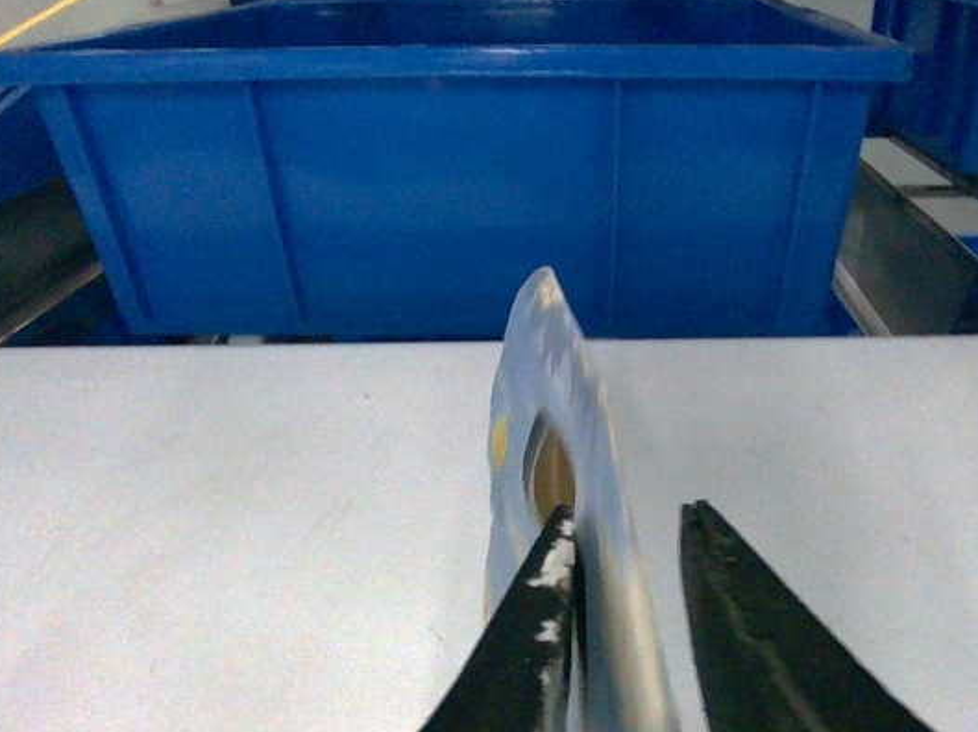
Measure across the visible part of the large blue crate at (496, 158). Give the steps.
Actual size ≈ 42.8 cm
Endpoints: (66, 162), (857, 156)
Size in the image = √((857 - 66)² + (162 - 156)²) = 791 px
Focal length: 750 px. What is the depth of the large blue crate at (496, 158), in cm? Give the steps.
Distance from the camera = focal length · actual size / size in the image = 750 · 42.8 / 791 = 40.6 cm
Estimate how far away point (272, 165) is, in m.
0.400
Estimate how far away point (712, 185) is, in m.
0.398
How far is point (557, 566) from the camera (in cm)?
8.2
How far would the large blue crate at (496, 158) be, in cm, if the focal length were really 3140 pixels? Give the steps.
Distance from the camera = focal length · actual size / size in the image = 3140 · 42.8 / 791 = 169.9 cm
